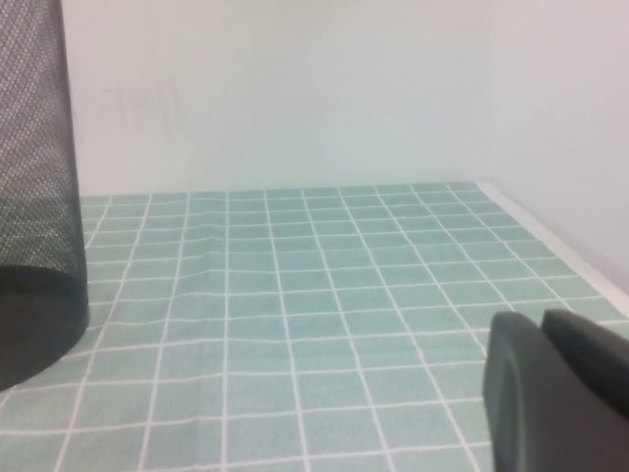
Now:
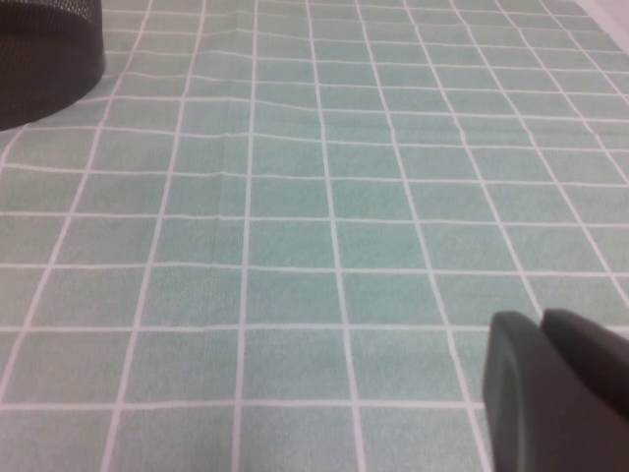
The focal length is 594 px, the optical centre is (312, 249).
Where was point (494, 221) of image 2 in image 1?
[459, 442]
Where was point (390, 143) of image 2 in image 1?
[355, 368]
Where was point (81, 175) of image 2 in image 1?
[64, 435]
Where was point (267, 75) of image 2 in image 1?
[239, 311]
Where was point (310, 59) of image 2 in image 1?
[276, 291]
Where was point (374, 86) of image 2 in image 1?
[337, 311]
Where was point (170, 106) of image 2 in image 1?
[149, 353]
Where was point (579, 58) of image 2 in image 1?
[517, 267]
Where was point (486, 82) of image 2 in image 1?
[437, 298]
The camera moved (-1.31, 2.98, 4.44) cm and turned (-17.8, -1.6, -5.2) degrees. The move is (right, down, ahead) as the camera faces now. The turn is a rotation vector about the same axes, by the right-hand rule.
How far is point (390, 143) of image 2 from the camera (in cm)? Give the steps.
In image 1: (355, 368)
Lens distortion: small
Without the rotation = (355, 368) rotated by (17.8, 1.6, 5.2) degrees = (369, 186)
Disparity in y = 186 - 143 = 43 px
Pixels from centre = 186 - 249 = -63 px
Depth = (focal length * move down - pixels from centre * move ahead) / disparity = (594 * 2.98 - (-63) * 4.44) / 43 = (1770.12 - (-279.72)) / 43 = 2049.84 / 43 = 47.7 cm
